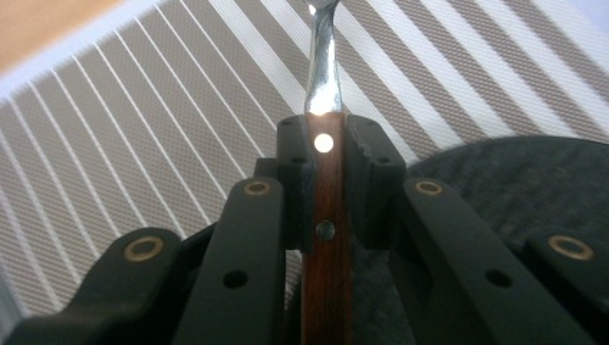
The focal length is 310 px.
(1) Let me know whether the metal shaft located at (x=321, y=68) is farther from the camera than 6 centimetres.
Solution: Yep.
(2) need distance the surface at (x=460, y=36) to the metal shaft located at (x=321, y=68)
Round it. Say it as you would aloud.
Solution: Ten centimetres.
(3) what's the real distance the surface at (x=529, y=328) to the surface at (x=219, y=243)
Round it. Say it as you would aloud.
Solution: Five centimetres.
